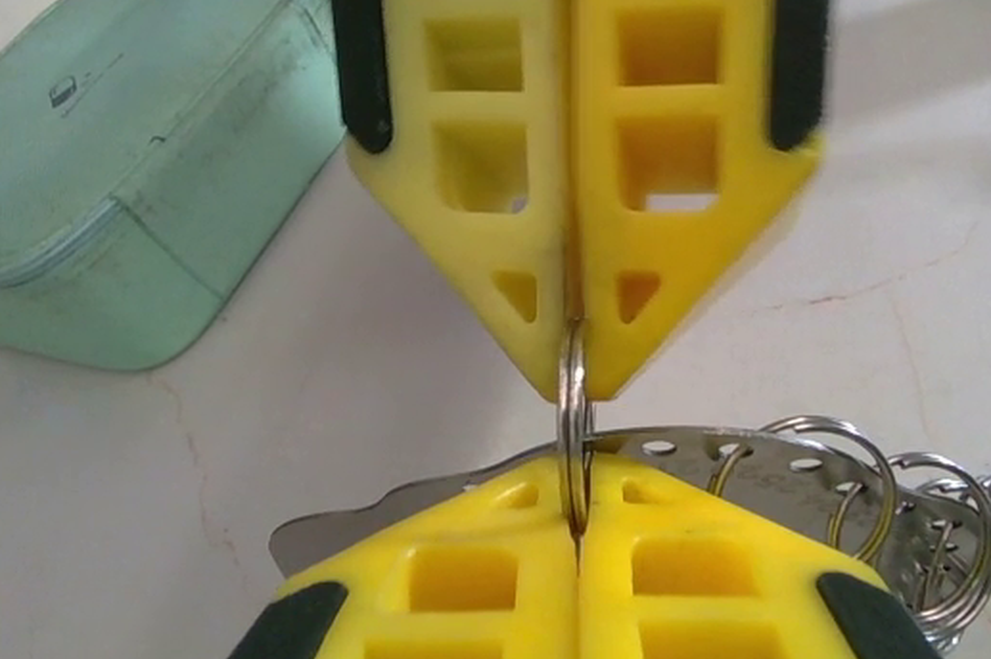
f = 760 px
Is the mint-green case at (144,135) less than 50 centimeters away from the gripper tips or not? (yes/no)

Yes.

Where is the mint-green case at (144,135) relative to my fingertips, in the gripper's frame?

21.3 centimeters to the left, 5.0 centimeters down, 27.9 centimeters forward.

